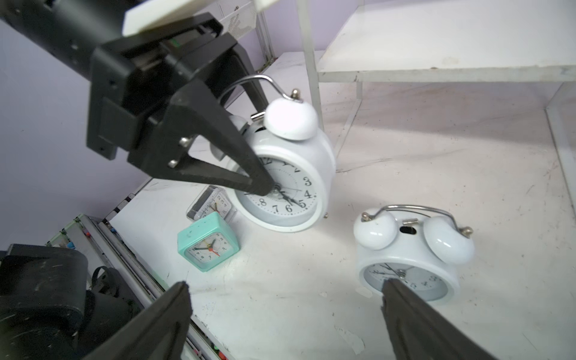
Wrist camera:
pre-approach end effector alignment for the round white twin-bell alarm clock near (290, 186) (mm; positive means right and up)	3, 12
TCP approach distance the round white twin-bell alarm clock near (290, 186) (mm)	73
